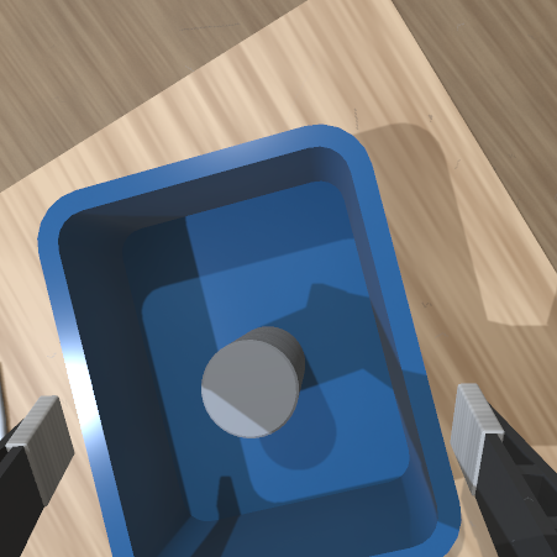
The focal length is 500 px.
Question: Alignment to the spot at 339,530, two components please: lateral and vertical. Measure in millimetres. Answer in JSON. Use signs: + is right and up.
Answer: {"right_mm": 27, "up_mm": -83}

Question: Project the fingertip-to-bin seen at 210,284 vector onto the approach axis: how long is it, in millimetres? Answer in JSON.
Answer: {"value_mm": 109}

Question: fingertips to the cylinder seen at 255,382, forward component along the approach axis only, in millimetres? Answer in JSON.
Answer: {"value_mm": 40}

Question: Is the gripper pointing at the cylinder seen at 255,382 tightly enough, meaning within 8mm? Answer in JSON.
Answer: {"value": false}

Question: State the lateral offset of the bin seen at 210,284 with respect to the gripper tips. Measure in millimetres. Answer in JSON. Positive means right.
Answer: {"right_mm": -28}

Question: Give me the side offset to the spot at 348,334, measured from the fingertips. Measure in millimetres. Answer in JSON. Use signs: + is right.
Answer: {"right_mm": 35}

Question: How far forward is the spot at 348,334, measured from the fingertips along where the gripper points, in millimetres? Answer in JSON.
Answer: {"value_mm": 95}

